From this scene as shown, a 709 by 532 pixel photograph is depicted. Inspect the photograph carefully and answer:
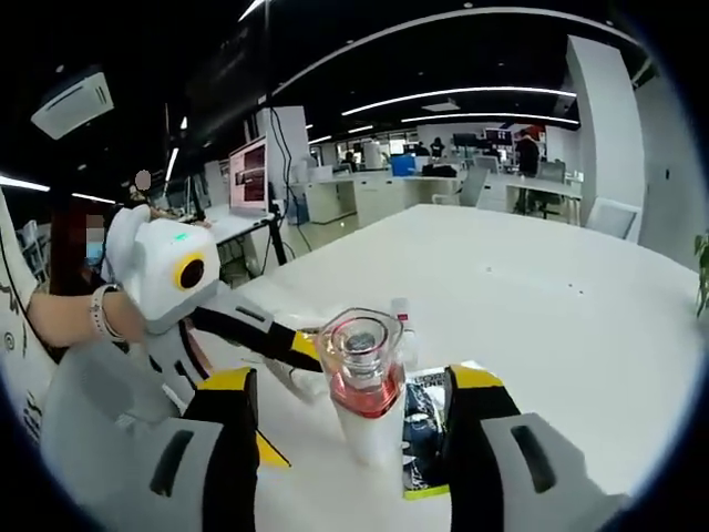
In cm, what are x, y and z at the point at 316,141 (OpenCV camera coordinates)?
(-79.8, -287.4, 480.4)

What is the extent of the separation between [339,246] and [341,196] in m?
3.294

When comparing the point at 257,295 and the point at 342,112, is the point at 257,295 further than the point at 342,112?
No

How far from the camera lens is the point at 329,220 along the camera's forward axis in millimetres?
3839

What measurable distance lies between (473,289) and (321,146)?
210.06 inches

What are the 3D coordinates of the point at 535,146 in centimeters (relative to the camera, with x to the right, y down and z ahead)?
(299.8, -194.5, 254.3)

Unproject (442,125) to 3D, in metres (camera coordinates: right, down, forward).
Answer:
(2.183, -3.360, 4.564)

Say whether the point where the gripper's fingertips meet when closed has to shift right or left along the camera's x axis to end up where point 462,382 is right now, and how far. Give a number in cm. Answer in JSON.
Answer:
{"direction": "right", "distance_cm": 3.3}

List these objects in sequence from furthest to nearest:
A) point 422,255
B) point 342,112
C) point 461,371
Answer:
point 342,112 > point 422,255 > point 461,371

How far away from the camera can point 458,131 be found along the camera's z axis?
4.465m

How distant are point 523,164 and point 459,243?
12.471 feet

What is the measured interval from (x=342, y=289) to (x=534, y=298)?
38.6cm

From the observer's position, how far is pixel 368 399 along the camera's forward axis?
0.359 ft

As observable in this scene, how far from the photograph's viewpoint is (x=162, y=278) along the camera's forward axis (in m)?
0.108

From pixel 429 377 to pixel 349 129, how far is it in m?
5.613

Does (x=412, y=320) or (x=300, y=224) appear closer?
(x=412, y=320)

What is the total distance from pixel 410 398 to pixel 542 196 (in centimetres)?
318.9

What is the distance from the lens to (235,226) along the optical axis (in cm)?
62.3

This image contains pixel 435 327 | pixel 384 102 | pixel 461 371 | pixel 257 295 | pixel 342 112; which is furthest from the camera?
pixel 342 112

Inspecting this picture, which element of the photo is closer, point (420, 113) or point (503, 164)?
point (503, 164)

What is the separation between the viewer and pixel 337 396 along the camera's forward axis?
0.117m

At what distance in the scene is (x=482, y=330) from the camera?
304mm

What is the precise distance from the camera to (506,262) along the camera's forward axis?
475 mm

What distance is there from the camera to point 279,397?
0.253 metres

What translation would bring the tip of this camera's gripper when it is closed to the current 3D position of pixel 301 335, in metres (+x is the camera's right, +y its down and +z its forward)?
(-0.055, 0.005, 0.070)

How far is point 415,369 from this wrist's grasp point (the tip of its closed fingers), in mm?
174

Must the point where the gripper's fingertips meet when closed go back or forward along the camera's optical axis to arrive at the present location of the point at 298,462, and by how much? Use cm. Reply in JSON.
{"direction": "forward", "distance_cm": 4.3}
